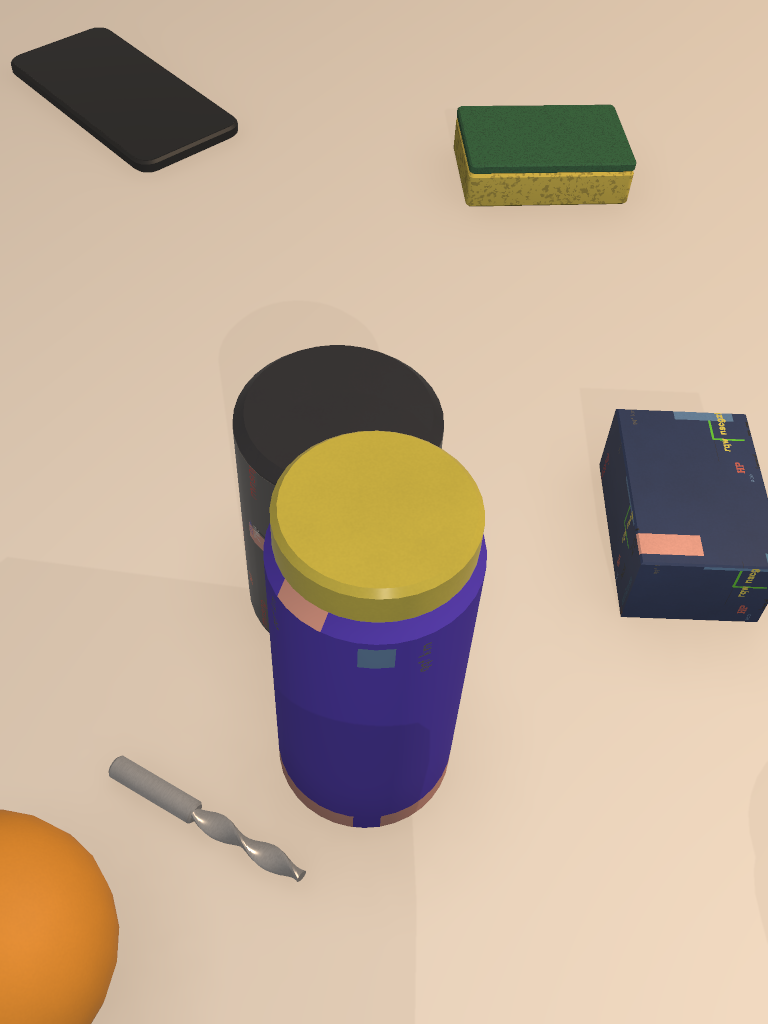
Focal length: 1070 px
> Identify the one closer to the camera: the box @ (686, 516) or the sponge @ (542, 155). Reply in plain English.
The nearer one is the box.
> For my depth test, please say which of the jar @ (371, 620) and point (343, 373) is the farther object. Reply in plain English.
Point (343, 373).
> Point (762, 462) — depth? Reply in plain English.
Depth: 514 mm.
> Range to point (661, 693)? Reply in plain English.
Roughly 433 mm from the viewpoint.
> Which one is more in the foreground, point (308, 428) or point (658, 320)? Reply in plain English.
Pretty sure it's point (308, 428).
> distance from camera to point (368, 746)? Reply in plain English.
Estimated at 336 mm.
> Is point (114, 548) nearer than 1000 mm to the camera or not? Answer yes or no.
Yes.
